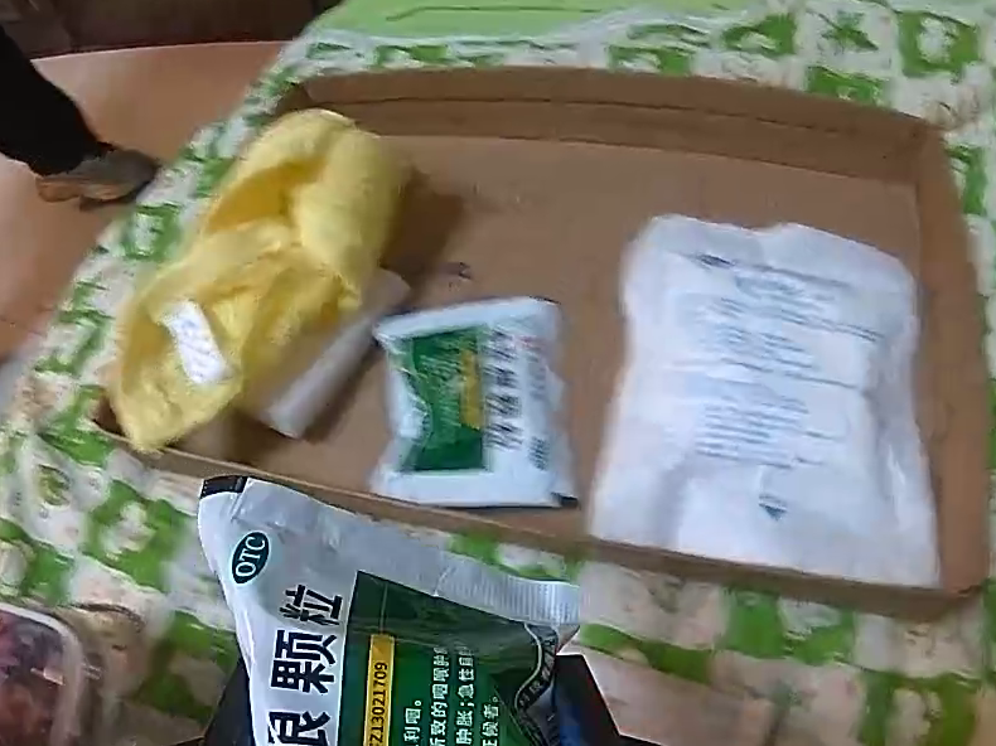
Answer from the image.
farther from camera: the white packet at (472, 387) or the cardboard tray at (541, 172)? The cardboard tray.
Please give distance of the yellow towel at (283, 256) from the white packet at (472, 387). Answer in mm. 84 mm.
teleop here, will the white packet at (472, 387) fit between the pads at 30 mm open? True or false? False.
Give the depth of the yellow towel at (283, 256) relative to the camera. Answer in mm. 273 mm.
